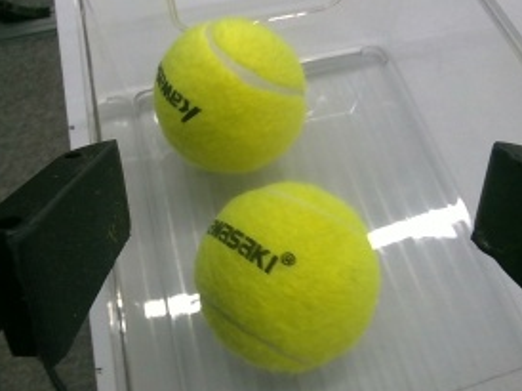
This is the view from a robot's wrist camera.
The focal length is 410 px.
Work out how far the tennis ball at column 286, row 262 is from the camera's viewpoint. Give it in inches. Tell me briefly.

Close to 5.0in.

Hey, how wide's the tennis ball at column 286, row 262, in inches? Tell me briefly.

It's about 2.4in across.

